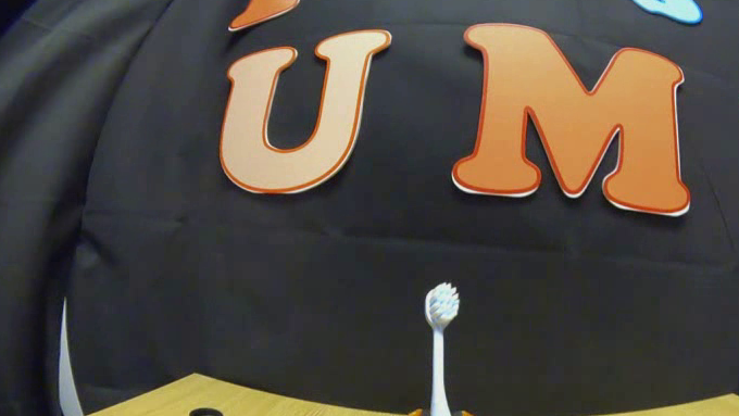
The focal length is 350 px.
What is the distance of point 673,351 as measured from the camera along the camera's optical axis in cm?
35.5

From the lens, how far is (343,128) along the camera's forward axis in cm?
51.5

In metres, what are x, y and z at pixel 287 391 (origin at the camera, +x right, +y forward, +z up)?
(-0.162, 0.522, -0.353)

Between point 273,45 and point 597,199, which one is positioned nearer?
point 597,199

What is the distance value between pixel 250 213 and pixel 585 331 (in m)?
0.566

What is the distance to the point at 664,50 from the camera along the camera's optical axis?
0.399 meters

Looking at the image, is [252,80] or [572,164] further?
[252,80]

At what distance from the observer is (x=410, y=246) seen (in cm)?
47.7

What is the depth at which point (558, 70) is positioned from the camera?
0.435 meters

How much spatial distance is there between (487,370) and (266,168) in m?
0.496

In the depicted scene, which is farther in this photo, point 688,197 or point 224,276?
point 224,276

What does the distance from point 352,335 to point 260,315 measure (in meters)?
0.165

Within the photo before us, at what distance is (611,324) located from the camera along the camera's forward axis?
1.305ft

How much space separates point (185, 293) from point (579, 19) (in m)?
0.897

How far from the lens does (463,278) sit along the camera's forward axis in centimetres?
45.6

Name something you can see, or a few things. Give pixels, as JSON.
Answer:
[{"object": "slim white toothbrush", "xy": [439, 373]}]

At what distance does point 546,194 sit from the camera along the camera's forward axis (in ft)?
1.423

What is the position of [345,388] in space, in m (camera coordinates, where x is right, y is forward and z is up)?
(-0.053, 0.495, -0.327)
